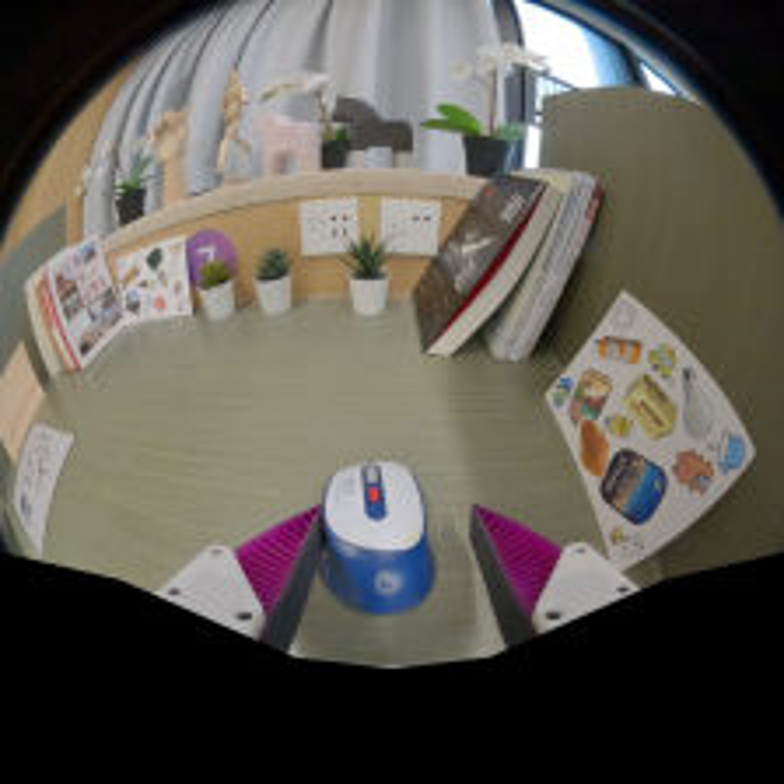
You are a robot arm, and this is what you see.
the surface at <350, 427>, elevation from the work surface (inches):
0.0
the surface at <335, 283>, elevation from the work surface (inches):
1.0
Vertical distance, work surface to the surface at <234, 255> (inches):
3.5
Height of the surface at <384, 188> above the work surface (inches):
7.0
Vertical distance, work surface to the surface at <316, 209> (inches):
5.8
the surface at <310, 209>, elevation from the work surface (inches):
5.9
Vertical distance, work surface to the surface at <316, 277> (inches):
1.5
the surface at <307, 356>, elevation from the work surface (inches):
0.0
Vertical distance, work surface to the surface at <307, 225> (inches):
4.9
